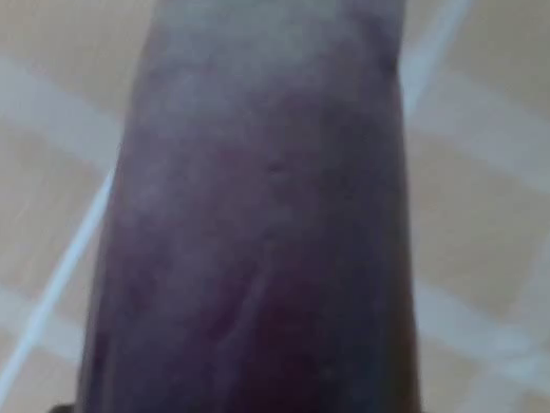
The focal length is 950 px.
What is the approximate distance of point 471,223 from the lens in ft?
0.708

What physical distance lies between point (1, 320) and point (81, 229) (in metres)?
0.026

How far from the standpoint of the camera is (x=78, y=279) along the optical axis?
0.206 m

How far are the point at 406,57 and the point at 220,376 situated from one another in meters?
0.150

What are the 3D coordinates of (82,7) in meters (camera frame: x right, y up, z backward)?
(-0.043, 0.044, -0.213)

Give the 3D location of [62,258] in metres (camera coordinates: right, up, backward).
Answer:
(-0.046, -0.011, -0.206)

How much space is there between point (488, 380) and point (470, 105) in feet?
0.202

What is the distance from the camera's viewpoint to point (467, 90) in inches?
8.61

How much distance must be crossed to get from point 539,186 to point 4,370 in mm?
125

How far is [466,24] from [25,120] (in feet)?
0.331

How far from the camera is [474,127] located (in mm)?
218

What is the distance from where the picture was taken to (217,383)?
0.081m

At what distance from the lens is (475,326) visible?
0.213 meters

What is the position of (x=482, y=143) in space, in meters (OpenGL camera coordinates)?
(0.047, 0.014, -0.218)

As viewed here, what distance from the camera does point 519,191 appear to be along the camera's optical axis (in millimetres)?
218

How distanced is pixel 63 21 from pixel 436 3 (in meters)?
0.084

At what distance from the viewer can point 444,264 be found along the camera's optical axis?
8.43 inches

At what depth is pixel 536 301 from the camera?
0.215 m
